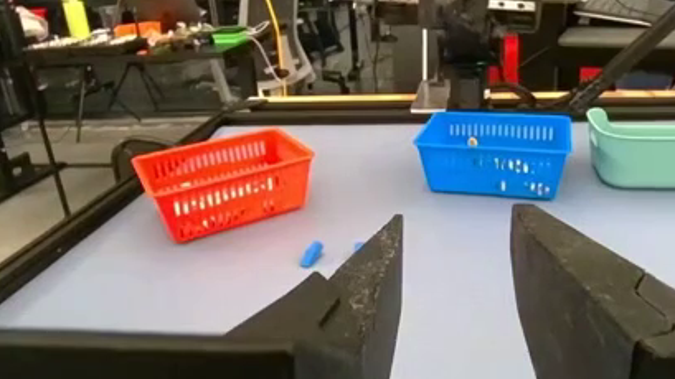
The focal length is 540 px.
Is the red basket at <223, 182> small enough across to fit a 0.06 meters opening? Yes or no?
No.

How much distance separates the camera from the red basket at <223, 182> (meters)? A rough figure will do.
0.48

